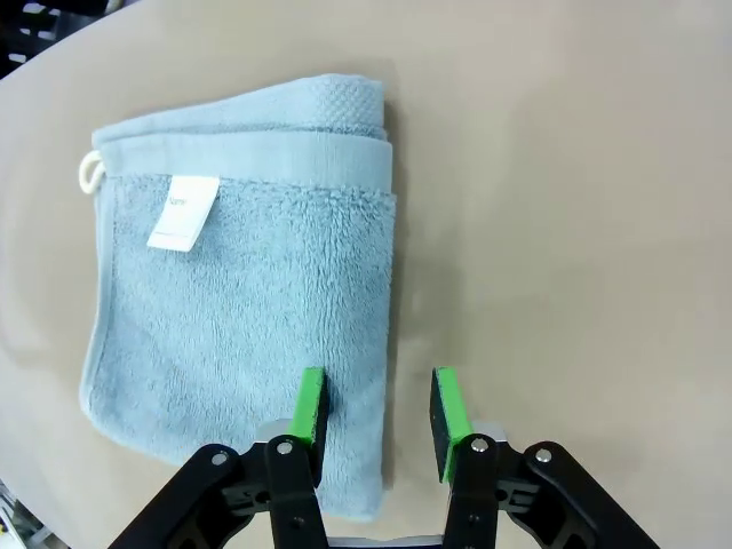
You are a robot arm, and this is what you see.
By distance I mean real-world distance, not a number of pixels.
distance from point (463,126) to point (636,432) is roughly 6 inches
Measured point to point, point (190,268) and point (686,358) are 8 inches apart.
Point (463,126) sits 6 inches from the camera.
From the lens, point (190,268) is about 6 inches away.
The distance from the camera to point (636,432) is 6 inches.
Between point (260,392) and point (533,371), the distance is 4 inches.
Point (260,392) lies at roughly 7 inches from the camera.
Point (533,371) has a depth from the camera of 6 inches.
